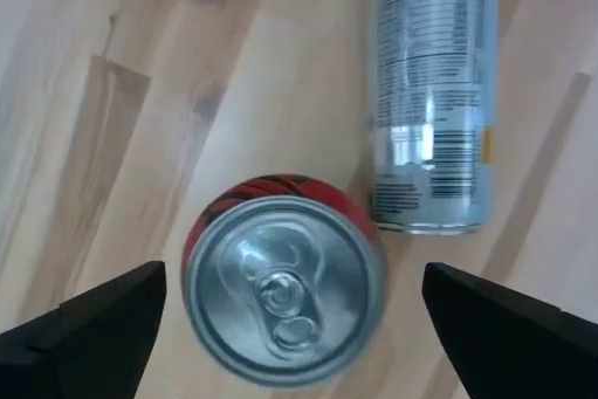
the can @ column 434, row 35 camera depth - 0.16 m
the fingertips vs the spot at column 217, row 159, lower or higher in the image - lower
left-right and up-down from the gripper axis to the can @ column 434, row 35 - 0.06 m right, 0.07 m up
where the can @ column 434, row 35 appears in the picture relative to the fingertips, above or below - above
